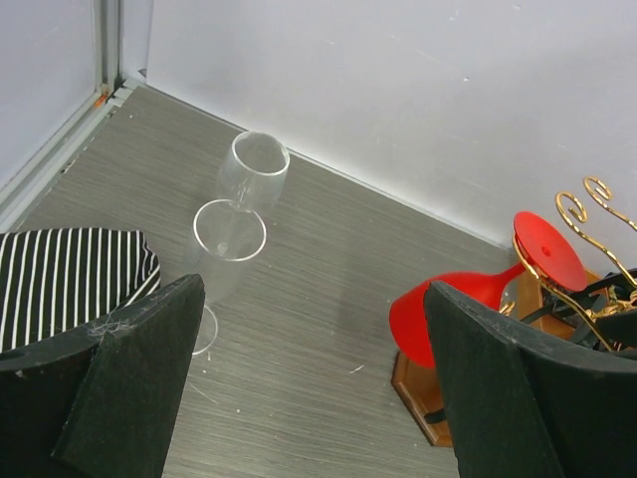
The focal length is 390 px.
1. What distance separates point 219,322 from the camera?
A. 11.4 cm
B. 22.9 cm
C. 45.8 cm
C. 45.8 cm
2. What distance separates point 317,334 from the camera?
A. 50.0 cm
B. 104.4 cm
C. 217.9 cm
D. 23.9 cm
A. 50.0 cm
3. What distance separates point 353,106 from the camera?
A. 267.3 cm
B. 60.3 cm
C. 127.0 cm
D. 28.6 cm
B. 60.3 cm
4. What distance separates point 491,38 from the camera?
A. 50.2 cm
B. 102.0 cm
A. 50.2 cm
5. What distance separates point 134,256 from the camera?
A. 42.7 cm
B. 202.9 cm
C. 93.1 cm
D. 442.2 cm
A. 42.7 cm
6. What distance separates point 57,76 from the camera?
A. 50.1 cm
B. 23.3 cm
A. 50.1 cm
